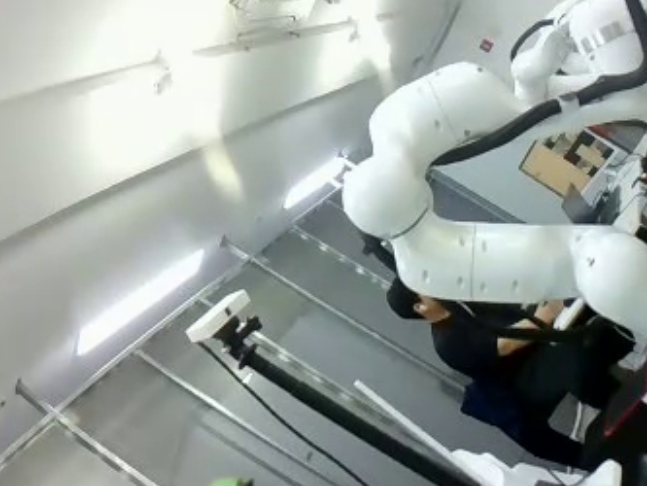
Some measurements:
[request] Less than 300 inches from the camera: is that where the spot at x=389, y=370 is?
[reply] yes
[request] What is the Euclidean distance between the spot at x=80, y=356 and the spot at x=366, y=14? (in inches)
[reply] They're about 105.9 inches apart.
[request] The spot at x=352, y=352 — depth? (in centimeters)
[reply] It's about 422.5 centimeters away.
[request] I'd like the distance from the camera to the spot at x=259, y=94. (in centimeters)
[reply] Estimated at 360.8 centimeters.
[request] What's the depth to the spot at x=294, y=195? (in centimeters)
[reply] 513.9 centimeters, roughly.
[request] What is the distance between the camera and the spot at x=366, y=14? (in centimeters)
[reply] I'd estimate 432.8 centimeters.
